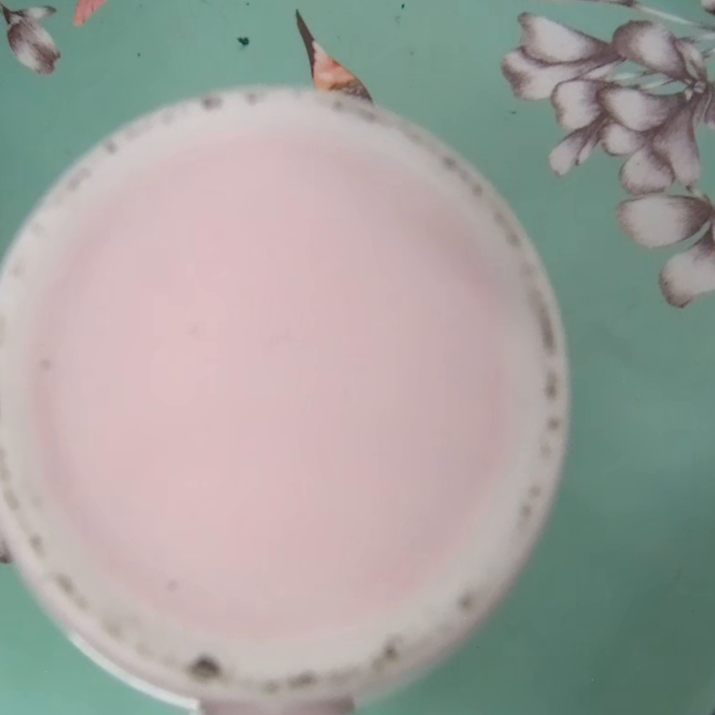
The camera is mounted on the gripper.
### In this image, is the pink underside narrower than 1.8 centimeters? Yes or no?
no

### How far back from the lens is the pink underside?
The estimated depth of the pink underside from the camera is 5.6 centimeters.

